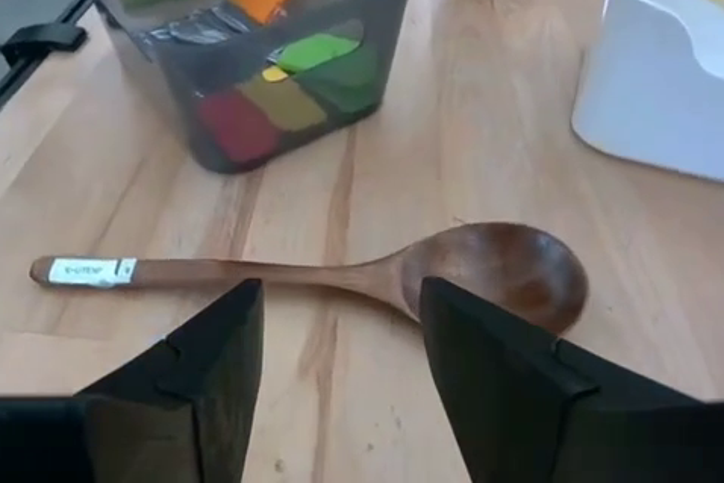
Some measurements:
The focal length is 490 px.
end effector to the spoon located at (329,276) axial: 8.9 cm
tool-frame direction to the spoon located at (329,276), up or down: down
